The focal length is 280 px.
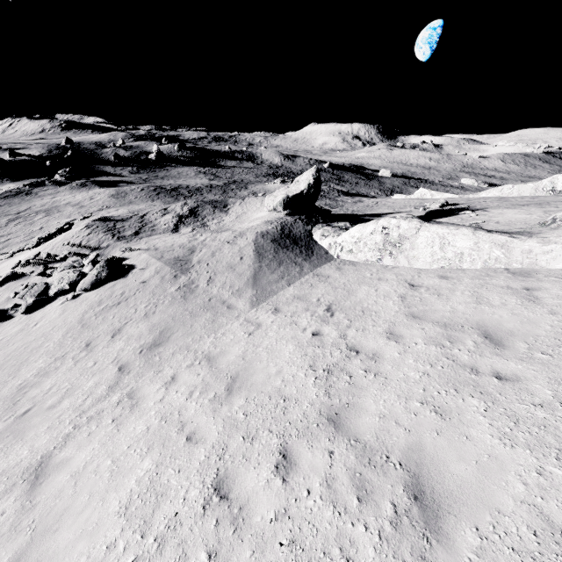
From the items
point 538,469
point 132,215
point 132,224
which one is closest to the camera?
point 538,469

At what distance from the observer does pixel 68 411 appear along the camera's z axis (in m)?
7.40

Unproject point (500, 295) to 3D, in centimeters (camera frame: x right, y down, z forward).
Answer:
(610, 40, 782)

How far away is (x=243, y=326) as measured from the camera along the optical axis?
383 inches

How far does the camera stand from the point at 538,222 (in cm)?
1451

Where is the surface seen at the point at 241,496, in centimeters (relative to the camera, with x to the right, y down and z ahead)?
(-61, 330, 430)

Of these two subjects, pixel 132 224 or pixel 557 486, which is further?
pixel 132 224

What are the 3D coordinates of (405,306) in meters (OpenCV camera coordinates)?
(3.75, 0.78, 8.48)

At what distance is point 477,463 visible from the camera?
3932mm

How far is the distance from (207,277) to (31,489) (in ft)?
28.7

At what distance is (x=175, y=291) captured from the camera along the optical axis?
40.2ft

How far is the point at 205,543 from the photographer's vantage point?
12.5 feet

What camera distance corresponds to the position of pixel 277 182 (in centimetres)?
5697

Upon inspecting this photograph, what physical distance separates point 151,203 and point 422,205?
113 feet

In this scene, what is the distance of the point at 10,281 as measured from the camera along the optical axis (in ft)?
53.4

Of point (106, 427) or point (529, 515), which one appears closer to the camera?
point (529, 515)

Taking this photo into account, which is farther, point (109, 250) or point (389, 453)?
point (109, 250)

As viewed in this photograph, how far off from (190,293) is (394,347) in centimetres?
854

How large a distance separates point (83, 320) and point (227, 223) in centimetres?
1333

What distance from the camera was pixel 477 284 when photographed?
8711 mm

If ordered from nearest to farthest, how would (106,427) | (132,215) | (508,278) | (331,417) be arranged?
(331,417) < (106,427) < (508,278) < (132,215)

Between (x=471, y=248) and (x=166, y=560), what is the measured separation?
463 inches

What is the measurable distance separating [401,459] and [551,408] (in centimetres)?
250
